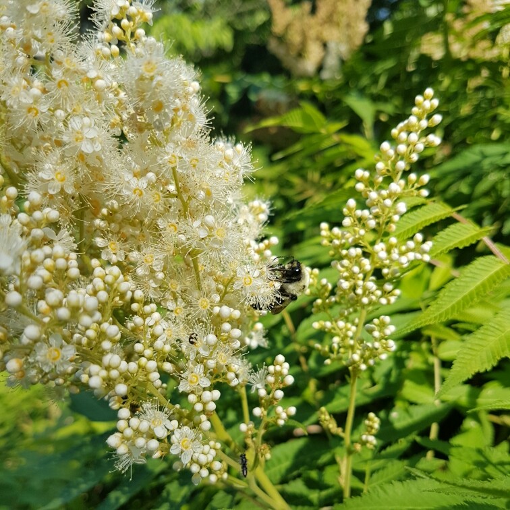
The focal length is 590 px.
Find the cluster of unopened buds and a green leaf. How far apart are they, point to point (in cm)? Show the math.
Cluster of unopened buds: pixel (374, 246), depth ~ 19.0 cm
Green leaf: pixel (297, 120), depth ~ 28.7 cm
Difference in the image plane ~ 6.5 cm
Depth difference = 28.7 - 19.0 = 9.7 cm
Straight-line distance = sqrt(difference in the image plane**2 + depth difference**2) = sqrt(6.5**2 + 9.7**2) = 11.7 cm
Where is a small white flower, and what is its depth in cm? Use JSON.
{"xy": [54, 354], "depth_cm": 15.1}
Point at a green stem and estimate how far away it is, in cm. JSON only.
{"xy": [347, 437], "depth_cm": 19.3}
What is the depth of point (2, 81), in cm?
16.3
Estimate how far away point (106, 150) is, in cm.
16.8
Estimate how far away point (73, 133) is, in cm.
16.1
